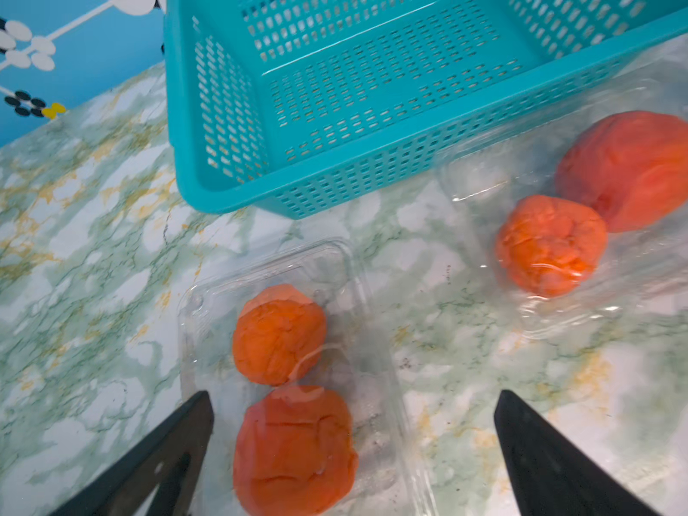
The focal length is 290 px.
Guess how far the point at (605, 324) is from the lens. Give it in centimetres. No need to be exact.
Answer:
It's 21 cm away.
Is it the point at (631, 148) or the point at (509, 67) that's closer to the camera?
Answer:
Should be the point at (631, 148).
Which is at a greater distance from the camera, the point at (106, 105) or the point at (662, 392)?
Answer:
It would be the point at (106, 105).
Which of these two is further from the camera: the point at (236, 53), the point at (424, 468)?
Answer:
The point at (236, 53), it's more distant.
